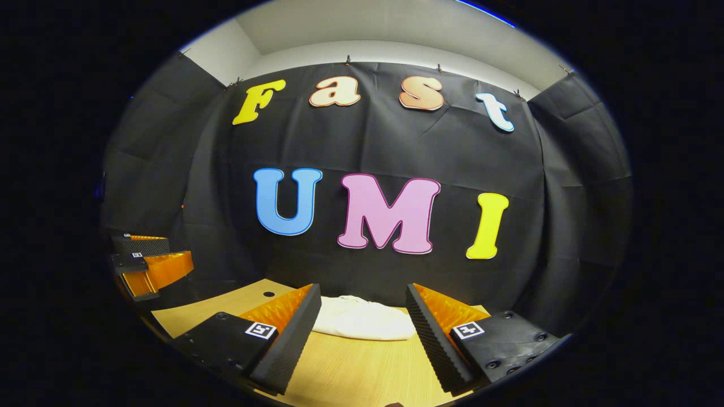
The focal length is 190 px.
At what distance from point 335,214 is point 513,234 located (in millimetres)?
854

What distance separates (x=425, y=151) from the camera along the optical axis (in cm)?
67.2

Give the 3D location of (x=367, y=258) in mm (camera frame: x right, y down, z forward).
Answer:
(17, 234, 713)

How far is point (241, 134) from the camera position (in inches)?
27.00

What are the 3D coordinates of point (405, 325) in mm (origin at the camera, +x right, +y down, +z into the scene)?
(161, 504, 538)

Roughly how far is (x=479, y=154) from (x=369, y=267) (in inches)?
29.17

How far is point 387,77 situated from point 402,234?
88.2cm

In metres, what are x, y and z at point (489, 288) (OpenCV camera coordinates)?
(0.638, 0.461, 0.664)

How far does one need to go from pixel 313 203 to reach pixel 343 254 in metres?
0.268

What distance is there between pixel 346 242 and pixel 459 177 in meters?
0.552

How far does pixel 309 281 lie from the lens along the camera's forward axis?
2.483ft

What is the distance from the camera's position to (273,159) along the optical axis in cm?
69.6

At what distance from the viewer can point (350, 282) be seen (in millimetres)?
737

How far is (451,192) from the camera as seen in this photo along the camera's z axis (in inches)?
26.14

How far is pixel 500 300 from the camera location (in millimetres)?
654

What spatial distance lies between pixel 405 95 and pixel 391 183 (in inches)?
20.16

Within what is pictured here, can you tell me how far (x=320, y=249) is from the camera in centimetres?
73.1

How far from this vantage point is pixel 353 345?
43.2 cm
